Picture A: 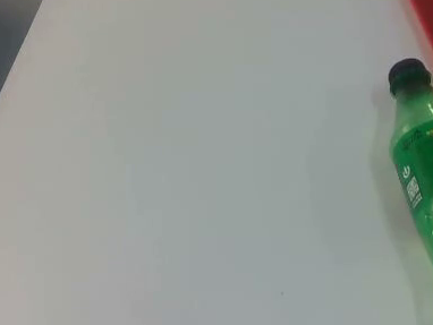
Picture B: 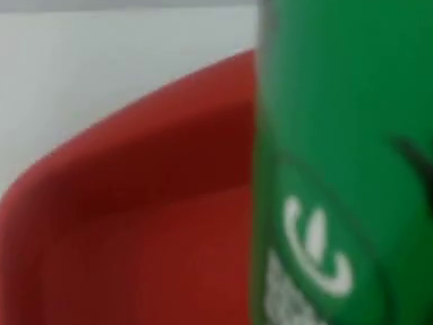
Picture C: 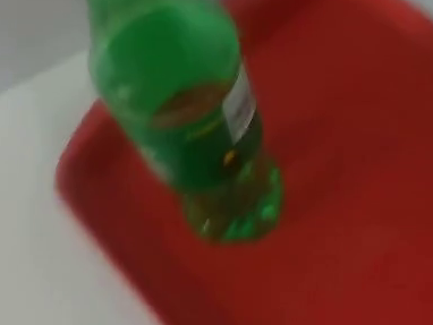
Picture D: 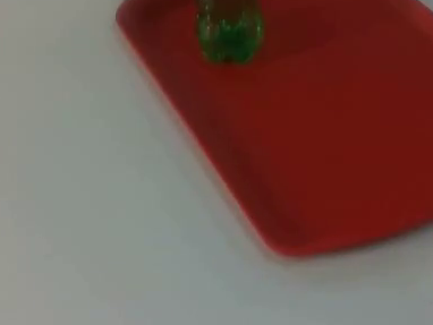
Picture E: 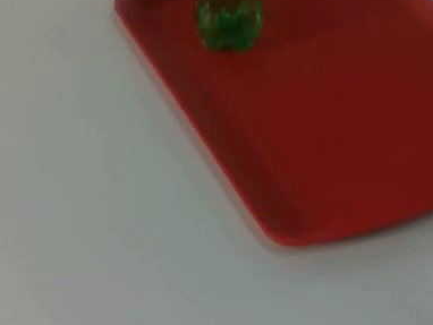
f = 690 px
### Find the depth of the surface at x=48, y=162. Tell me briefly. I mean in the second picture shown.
Somewhere near 203 mm.

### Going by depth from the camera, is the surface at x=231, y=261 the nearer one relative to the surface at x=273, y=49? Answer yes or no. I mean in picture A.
yes

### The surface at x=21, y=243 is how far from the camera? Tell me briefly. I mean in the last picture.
The depth is 504 mm.

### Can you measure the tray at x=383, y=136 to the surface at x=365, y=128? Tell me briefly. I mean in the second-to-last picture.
Roughly 17 mm in a straight line.

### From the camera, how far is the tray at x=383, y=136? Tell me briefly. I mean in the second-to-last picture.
Roughly 556 mm.

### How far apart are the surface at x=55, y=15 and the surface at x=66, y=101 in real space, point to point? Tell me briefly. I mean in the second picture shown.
It comes to 46 mm.

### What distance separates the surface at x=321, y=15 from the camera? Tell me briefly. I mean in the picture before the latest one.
It's 675 mm away.

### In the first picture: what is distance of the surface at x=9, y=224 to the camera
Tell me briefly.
522 mm.

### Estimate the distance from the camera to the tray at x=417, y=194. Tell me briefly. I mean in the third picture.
406 mm, roughly.

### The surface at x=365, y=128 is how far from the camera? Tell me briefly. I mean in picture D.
565 mm or so.

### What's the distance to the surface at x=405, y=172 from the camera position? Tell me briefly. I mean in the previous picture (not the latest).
It's roughly 528 mm from the lens.

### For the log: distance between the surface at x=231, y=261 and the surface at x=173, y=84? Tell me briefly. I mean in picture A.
They're about 196 mm apart.

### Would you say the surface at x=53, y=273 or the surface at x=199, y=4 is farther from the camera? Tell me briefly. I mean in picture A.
The surface at x=199, y=4.

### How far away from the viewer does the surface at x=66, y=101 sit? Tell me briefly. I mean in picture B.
About 247 mm from the camera.

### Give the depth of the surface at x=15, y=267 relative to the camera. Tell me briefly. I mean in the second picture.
Around 189 mm.

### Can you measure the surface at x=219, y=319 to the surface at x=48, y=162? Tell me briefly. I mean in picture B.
Best guess: 67 mm.

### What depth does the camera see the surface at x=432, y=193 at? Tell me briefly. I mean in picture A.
The camera is 434 mm from the surface at x=432, y=193.

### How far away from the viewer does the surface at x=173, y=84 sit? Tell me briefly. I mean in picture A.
Roughly 608 mm.

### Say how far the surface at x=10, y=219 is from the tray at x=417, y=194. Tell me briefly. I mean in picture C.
Somewhere around 259 mm.

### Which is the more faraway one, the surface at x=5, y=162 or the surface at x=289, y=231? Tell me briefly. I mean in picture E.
The surface at x=5, y=162 is the farther one.

